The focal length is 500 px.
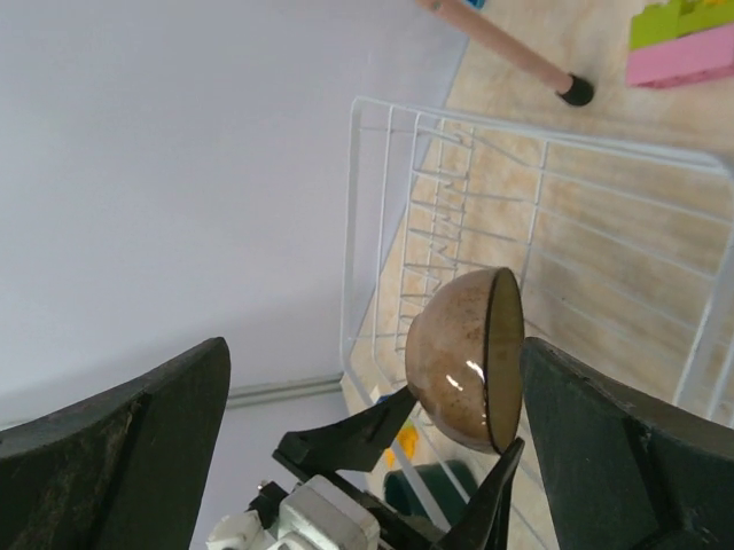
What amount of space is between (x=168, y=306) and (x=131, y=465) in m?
0.714

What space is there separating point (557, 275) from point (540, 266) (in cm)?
2.3

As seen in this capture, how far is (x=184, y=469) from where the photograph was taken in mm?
114

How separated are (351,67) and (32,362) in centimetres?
66.6

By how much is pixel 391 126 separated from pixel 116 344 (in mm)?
559

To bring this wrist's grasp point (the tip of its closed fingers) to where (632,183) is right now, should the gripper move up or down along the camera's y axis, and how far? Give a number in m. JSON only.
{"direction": "up", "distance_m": 0.083}

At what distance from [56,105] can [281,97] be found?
215mm

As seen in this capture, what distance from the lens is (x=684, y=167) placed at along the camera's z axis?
0.946ft

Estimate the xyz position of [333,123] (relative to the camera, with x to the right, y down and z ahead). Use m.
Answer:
(-0.038, -0.175, 0.576)

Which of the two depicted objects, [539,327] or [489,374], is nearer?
[489,374]

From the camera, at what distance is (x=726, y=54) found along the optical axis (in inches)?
9.11

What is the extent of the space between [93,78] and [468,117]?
36.1 cm

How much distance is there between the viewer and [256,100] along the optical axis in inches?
20.91

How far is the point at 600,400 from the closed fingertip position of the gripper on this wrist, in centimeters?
7.0

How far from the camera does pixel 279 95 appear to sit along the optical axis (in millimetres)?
533

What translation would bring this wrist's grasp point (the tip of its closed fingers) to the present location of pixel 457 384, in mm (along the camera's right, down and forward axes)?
(51, 43, 140)

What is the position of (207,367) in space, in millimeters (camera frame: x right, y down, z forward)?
(-41, 24, 128)

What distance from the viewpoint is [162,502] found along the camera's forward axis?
0.103 metres

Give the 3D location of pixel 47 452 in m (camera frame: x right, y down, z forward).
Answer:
(-0.044, 0.024, 0.069)

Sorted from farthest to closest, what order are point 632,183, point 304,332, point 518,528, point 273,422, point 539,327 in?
1. point 273,422
2. point 304,332
3. point 518,528
4. point 539,327
5. point 632,183

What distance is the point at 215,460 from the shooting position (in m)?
0.946

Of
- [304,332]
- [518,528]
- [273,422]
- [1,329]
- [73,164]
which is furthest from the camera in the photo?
[273,422]

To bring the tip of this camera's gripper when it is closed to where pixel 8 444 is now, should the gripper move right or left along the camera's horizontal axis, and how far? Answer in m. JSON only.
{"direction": "left", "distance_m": 0.055}

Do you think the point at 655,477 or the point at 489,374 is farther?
the point at 489,374

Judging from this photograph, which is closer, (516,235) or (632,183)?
(632,183)

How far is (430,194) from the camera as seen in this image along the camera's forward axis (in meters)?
0.602

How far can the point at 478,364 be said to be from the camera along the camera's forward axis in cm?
28.1
